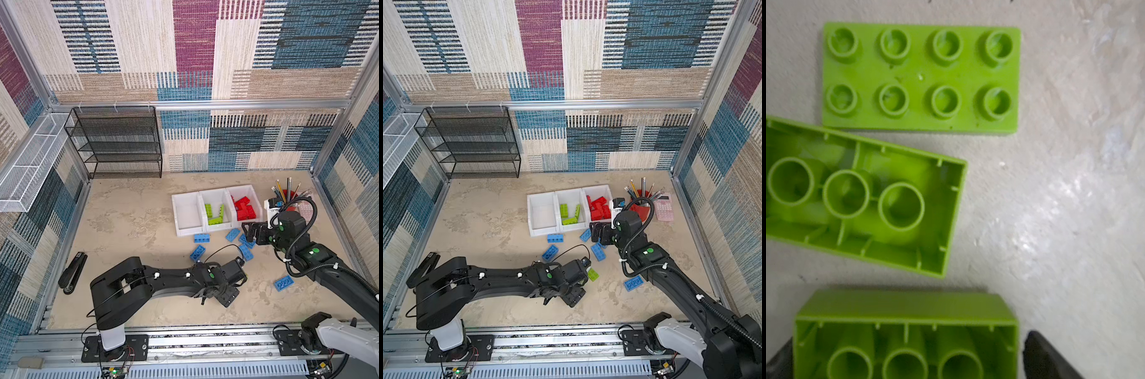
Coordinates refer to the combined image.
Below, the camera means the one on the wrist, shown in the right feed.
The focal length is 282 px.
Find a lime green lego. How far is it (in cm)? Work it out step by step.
Pixel: (905, 376)
Edges: (794, 360), (1016, 364)
Span in pixels = sqrt((1016 - 794)**2 + (364 - 360)**2) = 222 px
Actual span ~ 6.2 cm
Depth = focal length * actual span / span in pixels = 282 * 6.2 / 222 = 7.9 cm
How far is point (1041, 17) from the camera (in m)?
0.100
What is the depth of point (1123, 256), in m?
0.102
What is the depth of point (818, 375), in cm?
8.6
